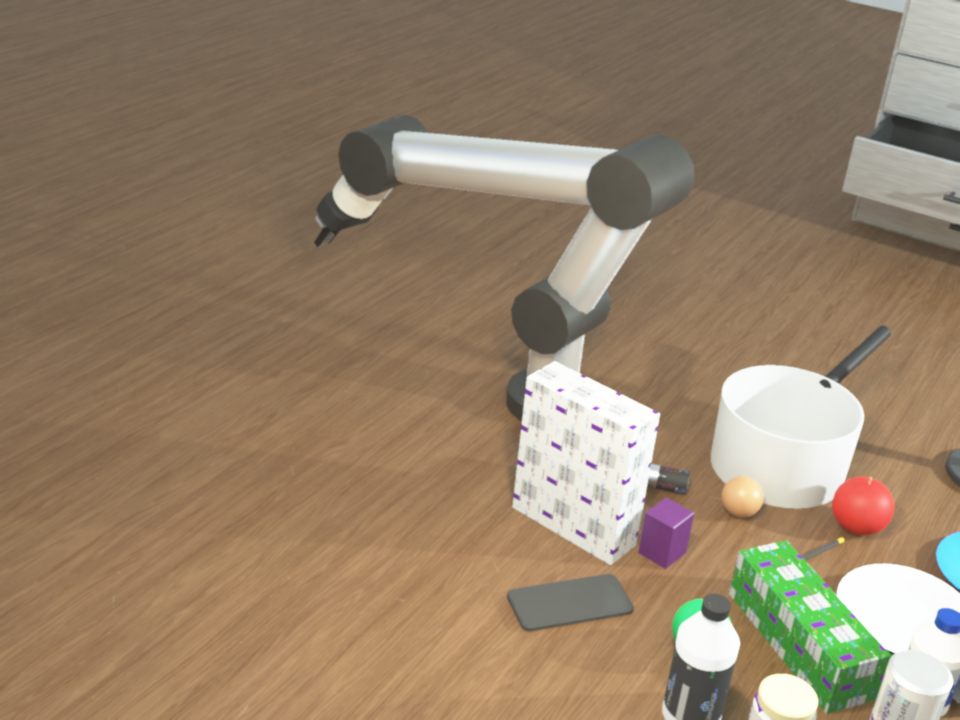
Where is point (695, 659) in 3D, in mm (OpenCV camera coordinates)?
(230, 320, 1337)

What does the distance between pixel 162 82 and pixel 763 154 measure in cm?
145.4

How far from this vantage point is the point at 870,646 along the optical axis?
143.0 cm

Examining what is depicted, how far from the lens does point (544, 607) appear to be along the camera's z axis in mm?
1538

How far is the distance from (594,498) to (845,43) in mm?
2636

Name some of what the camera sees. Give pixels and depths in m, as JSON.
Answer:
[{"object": "phone", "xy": [569, 602], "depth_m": 1.549}, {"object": "box", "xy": [584, 461], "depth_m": 1.591}]

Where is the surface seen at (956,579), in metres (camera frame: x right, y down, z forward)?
(0.623, 0.287, 1.637)

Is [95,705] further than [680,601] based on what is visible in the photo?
No

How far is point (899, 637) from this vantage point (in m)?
1.546

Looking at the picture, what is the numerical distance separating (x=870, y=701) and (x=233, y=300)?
4.022ft

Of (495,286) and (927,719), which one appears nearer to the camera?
(927,719)

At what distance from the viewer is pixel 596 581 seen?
5.204ft

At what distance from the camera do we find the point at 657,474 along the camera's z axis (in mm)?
1759

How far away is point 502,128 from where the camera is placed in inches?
116.18

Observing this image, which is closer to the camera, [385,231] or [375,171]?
[375,171]

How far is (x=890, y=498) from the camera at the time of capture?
1695 mm

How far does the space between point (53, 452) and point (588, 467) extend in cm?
74.8

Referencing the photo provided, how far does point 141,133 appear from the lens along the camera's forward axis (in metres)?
2.757
